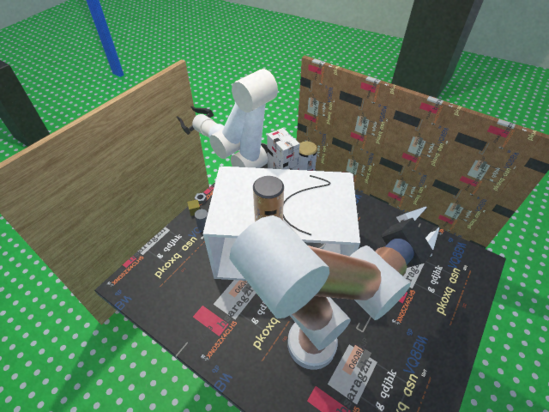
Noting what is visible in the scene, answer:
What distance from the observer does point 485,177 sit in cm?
123.4

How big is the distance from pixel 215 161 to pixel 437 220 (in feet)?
4.366

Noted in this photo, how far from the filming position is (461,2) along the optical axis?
2.170 m

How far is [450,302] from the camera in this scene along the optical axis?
926 millimetres

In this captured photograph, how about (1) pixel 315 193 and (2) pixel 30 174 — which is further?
(2) pixel 30 174

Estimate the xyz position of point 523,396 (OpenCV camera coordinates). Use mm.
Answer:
(960, 732, 1378)

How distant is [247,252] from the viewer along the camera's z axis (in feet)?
1.413

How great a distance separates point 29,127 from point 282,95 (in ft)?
5.558

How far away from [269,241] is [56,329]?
5.020ft

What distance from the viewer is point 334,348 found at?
2.672 feet

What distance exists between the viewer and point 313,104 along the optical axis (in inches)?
57.61

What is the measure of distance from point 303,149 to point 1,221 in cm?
176.1

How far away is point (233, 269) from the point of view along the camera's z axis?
974mm

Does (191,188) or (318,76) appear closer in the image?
(318,76)

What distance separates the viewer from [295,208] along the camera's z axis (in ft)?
2.831

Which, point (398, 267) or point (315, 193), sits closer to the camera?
point (398, 267)

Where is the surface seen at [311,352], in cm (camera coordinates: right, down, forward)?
(8.3, 32.7, 79.9)
